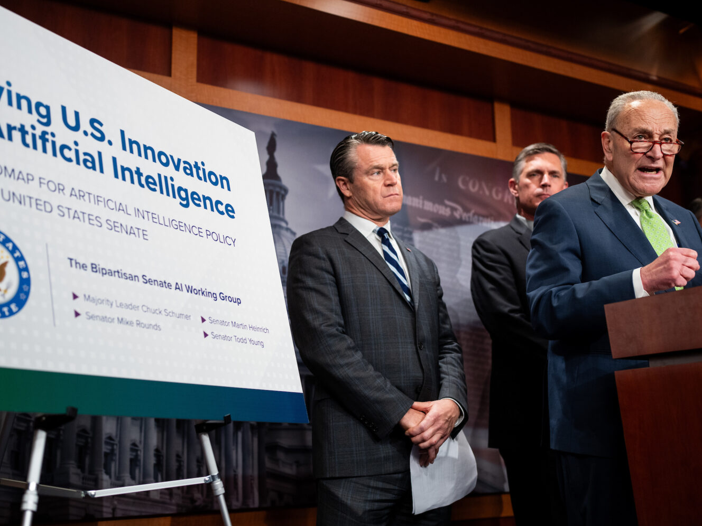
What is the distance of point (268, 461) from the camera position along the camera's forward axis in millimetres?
2805

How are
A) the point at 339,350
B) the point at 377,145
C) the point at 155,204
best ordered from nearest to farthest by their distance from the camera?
the point at 155,204
the point at 339,350
the point at 377,145

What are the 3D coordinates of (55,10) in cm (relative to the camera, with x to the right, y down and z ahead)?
(-131, -112, 301)

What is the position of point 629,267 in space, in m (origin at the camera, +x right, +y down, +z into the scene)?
(0.70, 0.01, 1.71)

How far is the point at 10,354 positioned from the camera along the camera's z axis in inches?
46.9

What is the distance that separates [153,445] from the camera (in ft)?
8.61

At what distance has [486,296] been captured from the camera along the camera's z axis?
8.65ft

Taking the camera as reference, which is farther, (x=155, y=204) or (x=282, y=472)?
(x=282, y=472)

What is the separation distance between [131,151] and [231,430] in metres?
1.52

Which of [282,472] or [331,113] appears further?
[331,113]

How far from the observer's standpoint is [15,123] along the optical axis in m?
1.34

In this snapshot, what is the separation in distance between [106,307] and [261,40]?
2368mm

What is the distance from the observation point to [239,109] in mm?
3180

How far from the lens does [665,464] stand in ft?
4.21

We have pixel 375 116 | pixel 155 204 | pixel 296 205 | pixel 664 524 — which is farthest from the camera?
pixel 375 116

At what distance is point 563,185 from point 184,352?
1972 mm

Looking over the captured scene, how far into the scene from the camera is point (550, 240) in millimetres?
1762

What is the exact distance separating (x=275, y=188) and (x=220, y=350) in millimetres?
1612

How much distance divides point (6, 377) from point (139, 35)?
2393mm

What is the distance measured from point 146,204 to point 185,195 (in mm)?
137

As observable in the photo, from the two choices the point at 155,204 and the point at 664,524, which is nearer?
the point at 664,524

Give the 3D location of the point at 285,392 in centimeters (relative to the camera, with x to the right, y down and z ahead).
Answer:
(-17, 33, 175)

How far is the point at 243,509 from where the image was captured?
8.99 feet
